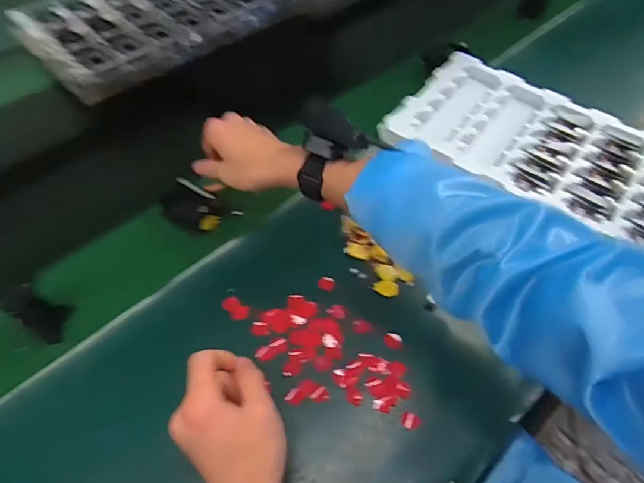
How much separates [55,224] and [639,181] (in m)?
0.89

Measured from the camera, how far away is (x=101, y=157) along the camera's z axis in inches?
29.02

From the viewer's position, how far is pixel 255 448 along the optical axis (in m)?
0.32

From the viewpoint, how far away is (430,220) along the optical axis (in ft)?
1.17

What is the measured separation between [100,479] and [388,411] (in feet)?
0.88

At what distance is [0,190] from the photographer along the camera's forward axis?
2.184 ft

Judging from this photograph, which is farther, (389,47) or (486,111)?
(389,47)

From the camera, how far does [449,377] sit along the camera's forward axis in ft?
1.86

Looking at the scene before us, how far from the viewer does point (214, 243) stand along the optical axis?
1.863 feet

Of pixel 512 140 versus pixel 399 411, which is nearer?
pixel 399 411

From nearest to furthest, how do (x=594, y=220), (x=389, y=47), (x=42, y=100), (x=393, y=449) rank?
1. (x=393, y=449)
2. (x=594, y=220)
3. (x=42, y=100)
4. (x=389, y=47)

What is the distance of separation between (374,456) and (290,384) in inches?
4.15

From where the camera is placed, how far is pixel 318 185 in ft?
1.42

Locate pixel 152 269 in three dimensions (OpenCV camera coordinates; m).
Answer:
(-0.202, 0.033, 0.530)

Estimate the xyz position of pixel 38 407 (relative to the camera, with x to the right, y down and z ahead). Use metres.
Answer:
(-0.258, 0.152, 0.409)

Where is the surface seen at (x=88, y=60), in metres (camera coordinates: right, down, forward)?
(-0.368, -0.286, 0.707)

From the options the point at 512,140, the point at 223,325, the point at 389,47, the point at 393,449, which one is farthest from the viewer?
the point at 389,47

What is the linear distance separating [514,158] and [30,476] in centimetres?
66.5

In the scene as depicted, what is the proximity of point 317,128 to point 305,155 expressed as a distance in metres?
0.03

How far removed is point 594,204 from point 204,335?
0.51 meters

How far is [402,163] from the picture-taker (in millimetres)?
386

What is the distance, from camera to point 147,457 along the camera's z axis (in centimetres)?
41.4

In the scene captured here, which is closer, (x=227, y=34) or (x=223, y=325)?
(x=223, y=325)
